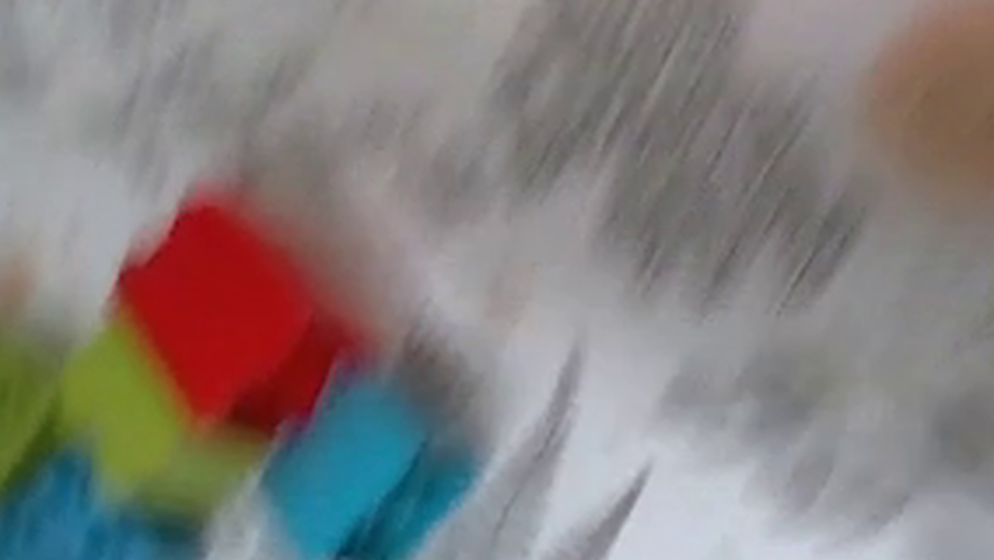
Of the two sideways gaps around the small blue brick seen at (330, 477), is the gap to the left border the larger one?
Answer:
no
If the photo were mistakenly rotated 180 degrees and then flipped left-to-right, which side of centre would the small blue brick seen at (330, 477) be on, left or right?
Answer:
left
